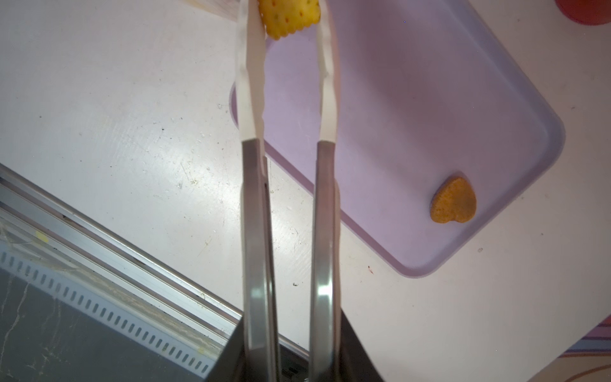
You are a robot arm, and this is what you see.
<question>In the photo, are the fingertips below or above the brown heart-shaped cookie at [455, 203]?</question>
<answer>below</answer>
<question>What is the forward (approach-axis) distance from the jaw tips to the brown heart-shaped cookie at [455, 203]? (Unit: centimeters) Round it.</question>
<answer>~15 centimeters</answer>
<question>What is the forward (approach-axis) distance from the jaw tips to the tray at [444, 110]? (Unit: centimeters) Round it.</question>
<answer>~18 centimeters</answer>
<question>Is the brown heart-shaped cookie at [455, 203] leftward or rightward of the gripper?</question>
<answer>right</answer>
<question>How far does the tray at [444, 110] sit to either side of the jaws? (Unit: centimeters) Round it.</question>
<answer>right 16 centimeters</answer>
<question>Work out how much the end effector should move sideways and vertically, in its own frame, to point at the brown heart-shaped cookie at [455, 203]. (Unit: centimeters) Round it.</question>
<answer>right 18 centimeters; down 4 centimeters</answer>
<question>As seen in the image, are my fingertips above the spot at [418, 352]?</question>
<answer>yes</answer>
